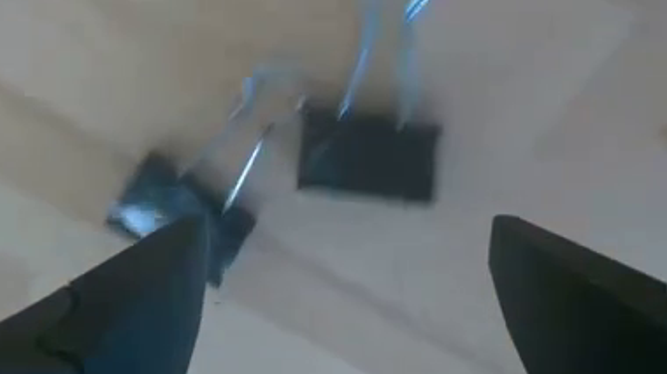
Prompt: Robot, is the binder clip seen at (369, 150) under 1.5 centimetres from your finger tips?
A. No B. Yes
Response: A.

